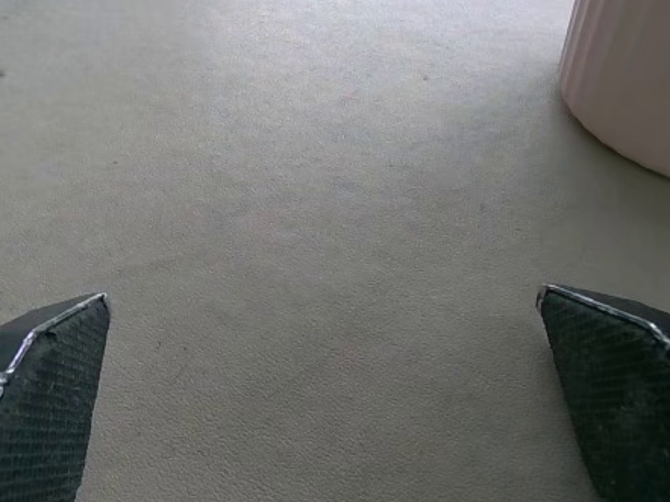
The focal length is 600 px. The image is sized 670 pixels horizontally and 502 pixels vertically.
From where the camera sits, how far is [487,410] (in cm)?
10.1

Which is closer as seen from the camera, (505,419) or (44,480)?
(44,480)

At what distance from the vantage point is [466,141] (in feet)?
0.487

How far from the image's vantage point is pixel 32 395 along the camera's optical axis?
0.225 feet

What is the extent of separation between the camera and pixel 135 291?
0.385ft

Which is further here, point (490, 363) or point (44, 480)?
point (490, 363)

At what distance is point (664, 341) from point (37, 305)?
0.106 metres

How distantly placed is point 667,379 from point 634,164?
0.265 ft

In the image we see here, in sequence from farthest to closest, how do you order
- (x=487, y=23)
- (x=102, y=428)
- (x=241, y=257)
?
(x=487, y=23) → (x=241, y=257) → (x=102, y=428)

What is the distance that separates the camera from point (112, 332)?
0.363 ft

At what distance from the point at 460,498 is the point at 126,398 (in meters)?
0.057

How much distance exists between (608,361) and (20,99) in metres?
0.164

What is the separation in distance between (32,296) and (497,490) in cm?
9.3

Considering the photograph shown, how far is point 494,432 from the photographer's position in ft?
0.325

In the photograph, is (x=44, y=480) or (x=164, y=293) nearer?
(x=44, y=480)

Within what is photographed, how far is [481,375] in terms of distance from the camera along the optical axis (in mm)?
106

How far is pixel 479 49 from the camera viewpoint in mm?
176

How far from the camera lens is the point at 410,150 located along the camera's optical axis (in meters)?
0.146

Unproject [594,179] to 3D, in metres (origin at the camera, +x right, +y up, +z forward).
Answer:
(0.057, 0.016, 0.139)

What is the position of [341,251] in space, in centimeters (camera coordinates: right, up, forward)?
(0.1, 0.0, 12.4)

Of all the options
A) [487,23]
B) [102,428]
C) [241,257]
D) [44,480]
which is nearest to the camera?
[44,480]

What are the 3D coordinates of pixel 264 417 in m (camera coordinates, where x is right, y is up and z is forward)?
(-0.012, -0.028, 0.100)
